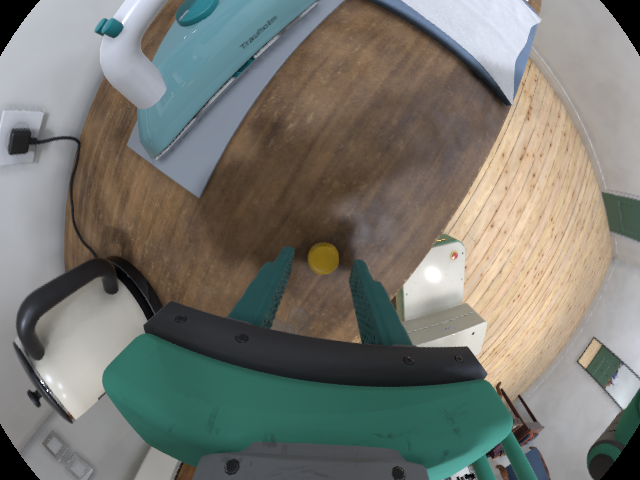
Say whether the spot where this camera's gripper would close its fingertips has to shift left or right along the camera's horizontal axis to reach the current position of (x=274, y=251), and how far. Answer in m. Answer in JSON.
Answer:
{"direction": "left", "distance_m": 0.050}

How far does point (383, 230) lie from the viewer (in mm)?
223

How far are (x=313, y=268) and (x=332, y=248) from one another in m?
0.03

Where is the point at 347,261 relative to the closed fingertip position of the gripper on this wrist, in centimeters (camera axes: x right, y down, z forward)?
(2.7, -0.1, 2.5)

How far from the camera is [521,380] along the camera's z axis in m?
1.57

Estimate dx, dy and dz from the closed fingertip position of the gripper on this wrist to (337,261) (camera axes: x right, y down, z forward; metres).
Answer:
(0.015, -0.002, 0.012)

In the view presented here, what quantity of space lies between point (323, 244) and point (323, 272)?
0.093 feet

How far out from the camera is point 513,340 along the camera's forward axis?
1.36 m

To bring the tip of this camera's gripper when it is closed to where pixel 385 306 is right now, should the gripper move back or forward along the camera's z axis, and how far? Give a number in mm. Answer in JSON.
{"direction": "back", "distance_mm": 82}

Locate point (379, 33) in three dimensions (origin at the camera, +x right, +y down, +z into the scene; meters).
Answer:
(0.066, -0.229, 0.165)

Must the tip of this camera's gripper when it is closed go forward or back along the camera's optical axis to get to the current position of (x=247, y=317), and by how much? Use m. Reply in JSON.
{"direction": "back", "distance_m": 0.115}

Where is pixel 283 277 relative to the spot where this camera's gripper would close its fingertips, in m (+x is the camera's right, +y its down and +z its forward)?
(-0.027, 0.002, -0.060)

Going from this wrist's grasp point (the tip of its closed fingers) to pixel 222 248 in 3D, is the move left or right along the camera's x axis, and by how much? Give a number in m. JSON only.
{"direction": "left", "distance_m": 0.111}

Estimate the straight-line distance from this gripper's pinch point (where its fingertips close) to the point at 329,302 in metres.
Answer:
0.06

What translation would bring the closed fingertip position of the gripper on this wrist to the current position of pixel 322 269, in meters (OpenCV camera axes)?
(0.000, 0.006, 0.015)

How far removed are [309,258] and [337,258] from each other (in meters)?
0.03

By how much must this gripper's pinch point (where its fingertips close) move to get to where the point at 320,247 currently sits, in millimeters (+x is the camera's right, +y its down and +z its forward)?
(-2, -16, 9)

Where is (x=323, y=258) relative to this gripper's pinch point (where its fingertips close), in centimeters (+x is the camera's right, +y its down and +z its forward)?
(0.1, -0.5, 1.1)

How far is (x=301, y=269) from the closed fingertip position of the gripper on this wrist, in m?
0.04

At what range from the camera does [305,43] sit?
0.17m
